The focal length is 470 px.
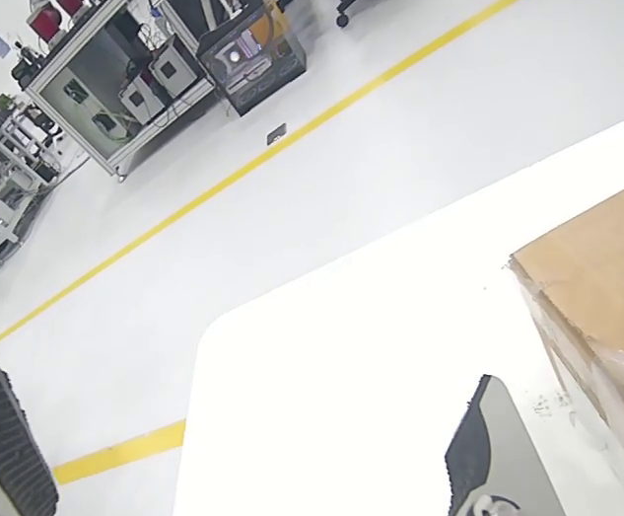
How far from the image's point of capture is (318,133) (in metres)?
2.297

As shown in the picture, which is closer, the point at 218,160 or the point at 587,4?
the point at 587,4

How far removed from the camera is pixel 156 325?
78.22 inches

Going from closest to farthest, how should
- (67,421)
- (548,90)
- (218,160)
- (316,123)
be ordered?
(548,90) < (67,421) < (316,123) < (218,160)

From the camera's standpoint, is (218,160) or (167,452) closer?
(167,452)

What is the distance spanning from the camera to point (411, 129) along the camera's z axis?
75.40 inches

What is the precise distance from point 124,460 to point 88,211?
8.423 ft

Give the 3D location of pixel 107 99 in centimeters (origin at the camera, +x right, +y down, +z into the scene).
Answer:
(-141.7, -111.3, 335.6)

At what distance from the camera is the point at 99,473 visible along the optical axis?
1.536 metres

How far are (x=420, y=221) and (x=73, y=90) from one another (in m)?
3.399

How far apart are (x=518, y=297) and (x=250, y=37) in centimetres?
268.0

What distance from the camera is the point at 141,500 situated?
4.430 feet

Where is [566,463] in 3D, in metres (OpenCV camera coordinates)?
(0.187, 0.148, 0.347)

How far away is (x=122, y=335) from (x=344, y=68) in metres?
1.708

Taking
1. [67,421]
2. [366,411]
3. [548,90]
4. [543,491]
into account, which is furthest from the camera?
[67,421]

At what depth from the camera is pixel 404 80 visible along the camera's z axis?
2180mm

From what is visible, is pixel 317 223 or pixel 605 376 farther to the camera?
pixel 317 223

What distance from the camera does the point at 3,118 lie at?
4.613 metres

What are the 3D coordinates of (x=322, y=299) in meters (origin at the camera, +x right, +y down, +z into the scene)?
(0.014, 0.052, 0.609)

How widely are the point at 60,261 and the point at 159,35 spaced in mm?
1755

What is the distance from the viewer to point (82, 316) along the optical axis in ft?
8.086

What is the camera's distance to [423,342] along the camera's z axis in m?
0.487

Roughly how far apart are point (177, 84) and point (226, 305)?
6.696 feet
